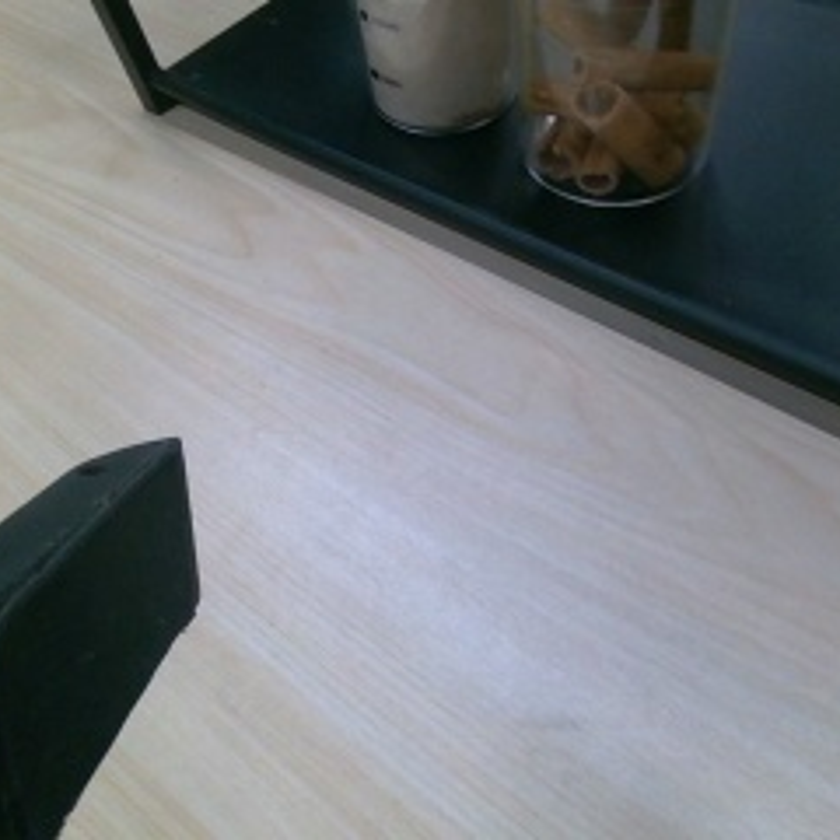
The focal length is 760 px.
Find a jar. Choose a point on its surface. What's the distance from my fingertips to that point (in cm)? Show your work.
Where the fingertips would meet: pixel (530, 477), depth ≈ 11.2 cm
Jar: pixel (624, 64), depth ≈ 21.1 cm
Ahead = object depth - fingertip depth = 21.1 - 11.2 = 9.9 cm
Right of the fingertips ≈ 3.4 cm
Down from the fingertips ≈ -10.8 cm
Total distance = √(ahead² + right² + down²) = √(9.9² + 3.4² + (-10.8)²) = 15.0 cm
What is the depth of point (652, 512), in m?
0.195
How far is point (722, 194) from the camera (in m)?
0.248
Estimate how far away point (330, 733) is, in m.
0.170
